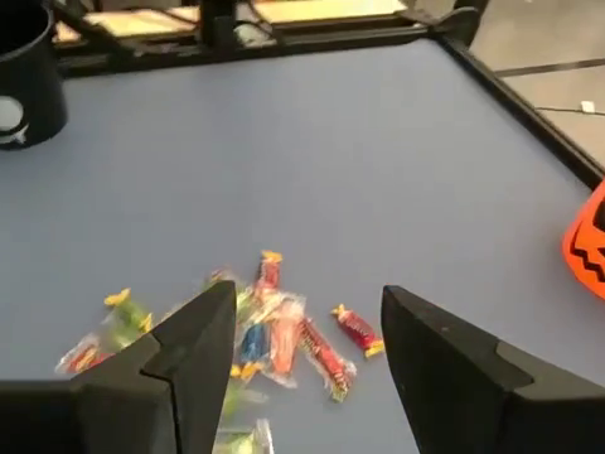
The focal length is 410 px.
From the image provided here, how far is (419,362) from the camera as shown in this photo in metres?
0.09

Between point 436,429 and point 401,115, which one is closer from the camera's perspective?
point 436,429

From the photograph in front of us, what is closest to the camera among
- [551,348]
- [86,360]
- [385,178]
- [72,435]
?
[72,435]

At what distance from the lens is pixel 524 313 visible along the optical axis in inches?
15.23

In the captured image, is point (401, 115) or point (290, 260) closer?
point (290, 260)

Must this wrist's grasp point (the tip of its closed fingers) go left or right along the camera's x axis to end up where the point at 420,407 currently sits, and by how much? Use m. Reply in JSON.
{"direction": "right", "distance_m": 0.021}

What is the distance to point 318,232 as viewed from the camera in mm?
415

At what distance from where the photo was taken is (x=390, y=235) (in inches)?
16.77

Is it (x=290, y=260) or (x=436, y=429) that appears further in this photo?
(x=290, y=260)

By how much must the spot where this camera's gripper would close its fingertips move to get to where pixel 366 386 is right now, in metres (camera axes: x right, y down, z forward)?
(0.046, 0.106, 0.213)

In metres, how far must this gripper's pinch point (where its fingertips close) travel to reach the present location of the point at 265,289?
0.25

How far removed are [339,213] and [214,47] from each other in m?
0.33

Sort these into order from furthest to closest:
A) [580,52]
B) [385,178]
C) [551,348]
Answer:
[580,52], [385,178], [551,348]

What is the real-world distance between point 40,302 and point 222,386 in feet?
1.04

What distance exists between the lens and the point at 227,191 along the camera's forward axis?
0.43 meters

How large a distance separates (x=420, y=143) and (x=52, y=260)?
43.5 centimetres

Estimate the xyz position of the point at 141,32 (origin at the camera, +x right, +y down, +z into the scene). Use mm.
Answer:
(-244, -295, 601)

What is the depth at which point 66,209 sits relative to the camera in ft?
1.29

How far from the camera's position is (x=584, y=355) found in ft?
1.21

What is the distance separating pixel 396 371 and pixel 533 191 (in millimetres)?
478

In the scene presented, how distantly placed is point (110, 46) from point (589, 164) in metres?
0.63

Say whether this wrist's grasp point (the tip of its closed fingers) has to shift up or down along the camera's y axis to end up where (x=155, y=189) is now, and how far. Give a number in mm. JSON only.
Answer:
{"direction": "up", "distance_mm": 59}

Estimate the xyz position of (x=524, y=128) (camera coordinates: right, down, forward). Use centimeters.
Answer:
(30.3, -13.5, 57.8)

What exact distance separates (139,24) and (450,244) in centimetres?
55.7

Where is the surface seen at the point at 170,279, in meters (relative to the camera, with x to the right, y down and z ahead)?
(-0.119, 0.047, 0.359)

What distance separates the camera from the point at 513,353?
0.235 ft

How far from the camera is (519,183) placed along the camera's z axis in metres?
0.50
